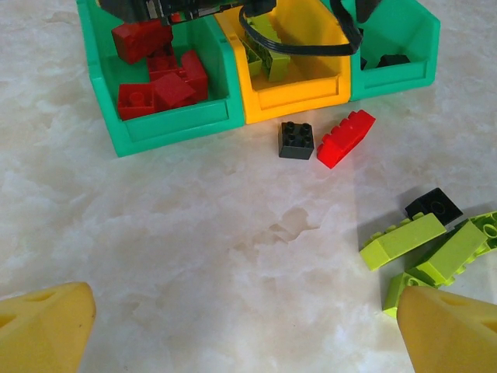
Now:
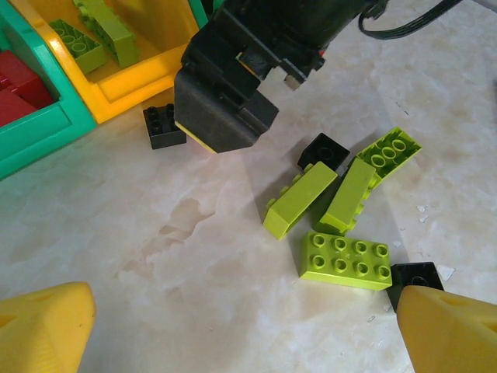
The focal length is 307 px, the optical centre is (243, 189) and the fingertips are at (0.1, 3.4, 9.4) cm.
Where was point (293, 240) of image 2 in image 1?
[383, 275]
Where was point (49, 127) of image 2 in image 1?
[211, 117]
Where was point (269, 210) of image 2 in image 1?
[374, 242]
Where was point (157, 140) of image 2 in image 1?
[286, 151]
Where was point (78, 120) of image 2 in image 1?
[233, 117]
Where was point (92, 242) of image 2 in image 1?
[215, 217]
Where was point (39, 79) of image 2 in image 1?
[207, 78]
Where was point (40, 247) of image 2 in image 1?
[176, 207]
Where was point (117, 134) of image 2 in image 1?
[253, 135]
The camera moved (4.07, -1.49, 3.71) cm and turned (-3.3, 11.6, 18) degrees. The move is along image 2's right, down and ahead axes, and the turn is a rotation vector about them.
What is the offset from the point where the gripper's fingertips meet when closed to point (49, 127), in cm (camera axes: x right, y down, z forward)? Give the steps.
Match in image 1: (211, 117)
Lens distortion: small
With the camera's turn undone = (211, 117) rotated by (3.3, -11.6, -18) degrees = (121, 119)
Disparity in x = 121 − 49 = 72 px
Pixels from centre = 121 − 243 = -122 px
Depth = (focal length × move right − pixels from centre × move ahead) / disparity = (307 × 4.07 − (-122) × 3.71) / 72 = (1249.49 − (-452.62)) / 72 = 1702.11 / 72 = 23.6 cm
Right of the camera ≈ -15.1 cm
Down from the camera ≈ -4.8 cm
Offset = (right, down, depth) − fingertips = (-15.1, -4.8, 23.6) − (0.1, 3.4, 9.4) = (-15.2, -8.2, 14.2) cm
Would the fingertips close on that exact spot? no
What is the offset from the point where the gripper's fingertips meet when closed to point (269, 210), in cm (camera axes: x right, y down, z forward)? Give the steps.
Match in image 1: (374, 242)
Lens distortion: small
With the camera's turn undone = (374, 242) rotated by (3.3, -11.6, -18) degrees = (312, 191)
Disparity in x = 312 − 269 = 43 px
Pixels from centre = 312 − 243 = 69 px
Depth = (focal length × move right − pixels from centre × move ahead) / disparity = (307 × 4.07 − 69 × 3.71) / 43 = (1249.49 − 255.99) / 43 = 993.5 / 43 = 23.1 cm
Right of the camera = (x − centre x) × depth / focal length = (269 − 243) × 23.1 / 307 = 2.0 cm
Down from the camera = (y − centre y) × depth / focal length = (210 − 189) × 23.1 / 307 = 1.6 cm
Offset = (right, down, depth) − fingertips = (2.0, 1.6, 23.1) − (0.1, 3.4, 9.4) = (1.9, -1.8, 13.7) cm
Would the fingertips close on that exact spot? no
